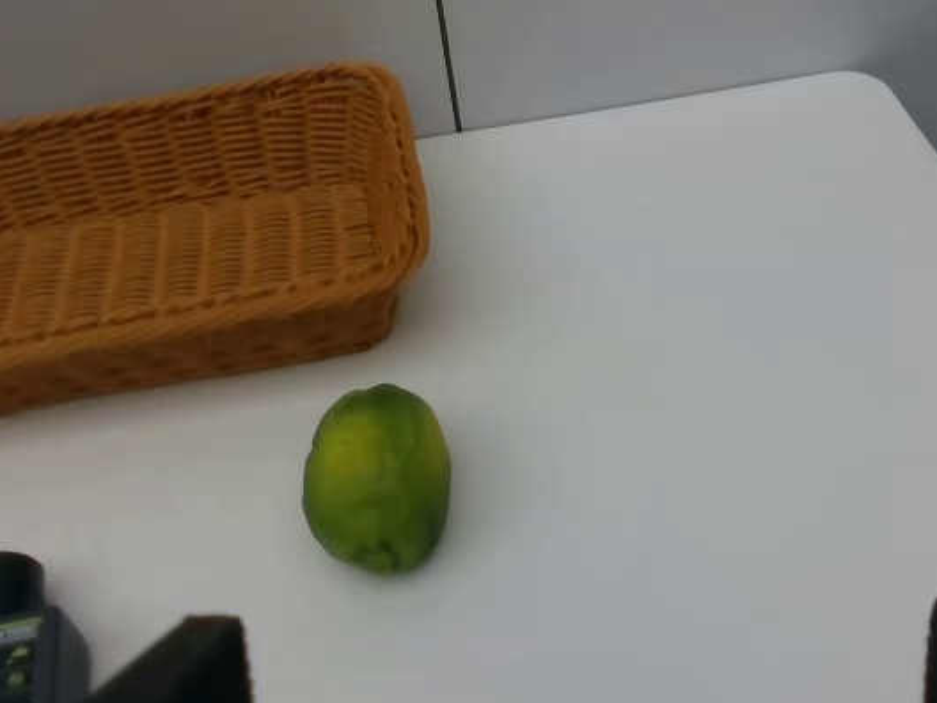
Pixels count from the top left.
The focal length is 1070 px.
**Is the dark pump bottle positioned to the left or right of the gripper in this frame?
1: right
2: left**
2

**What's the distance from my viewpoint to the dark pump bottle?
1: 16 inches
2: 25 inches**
1

